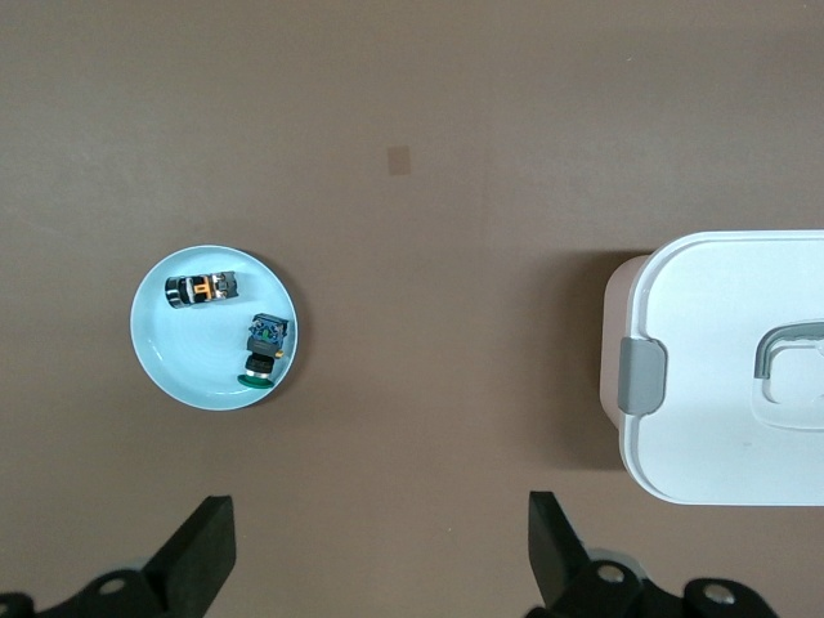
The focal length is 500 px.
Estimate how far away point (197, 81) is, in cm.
52.6
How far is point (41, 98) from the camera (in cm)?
53.0
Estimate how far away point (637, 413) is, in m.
0.415
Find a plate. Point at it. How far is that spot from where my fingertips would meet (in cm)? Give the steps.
Where the fingertips would meet: at (384, 503), depth: about 16.4 cm
Plate: at (189, 348), depth: about 56.5 cm
Forward = object depth - fingertip depth = 56.5 - 16.4 = 40.1 cm
Right of the fingertips: about -24.7 cm
Down from the fingertips: about -2.4 cm
Total distance = sqrt(forward^2 + right^2 + down^2) = sqrt(40.1^2 + (-24.7)^2 + (-2.4)^2) = 47.2 cm
